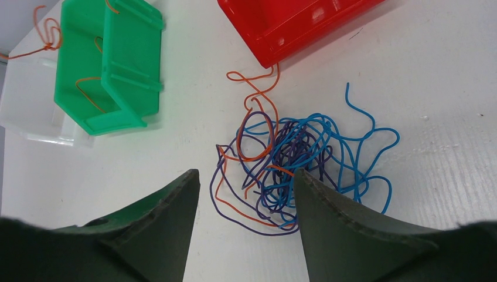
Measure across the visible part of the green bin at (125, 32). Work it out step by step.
True size ≈ 13.4 cm
Edge pixels: (57, 65), (159, 68)
Size in pixels = √((159 − 57)² + (68 − 65)²) = 102 px
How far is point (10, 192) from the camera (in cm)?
58.4
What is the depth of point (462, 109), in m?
0.177
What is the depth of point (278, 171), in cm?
23.3
